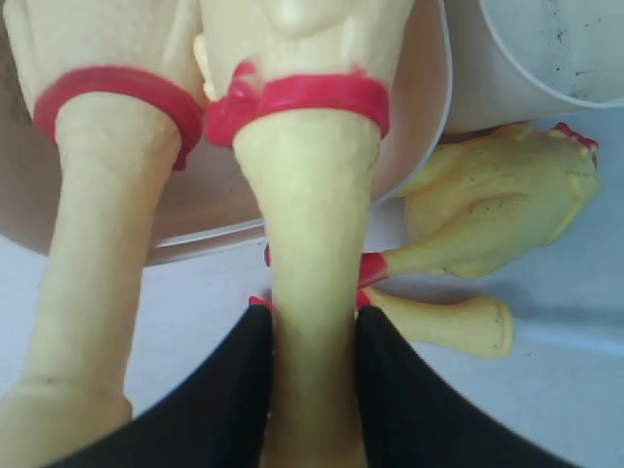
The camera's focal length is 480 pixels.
farther item, pixel [489, 436] vs pixel [537, 127]	Pixel [537, 127].
camera-to-pixel [351, 173] distance	10.4 cm.
viewer distance to pixel [212, 425]	6.8 cm.
more distant of pixel [160, 82] / pixel [412, 292]	Pixel [412, 292].
pixel [50, 410] depth estimate	11.1 cm.
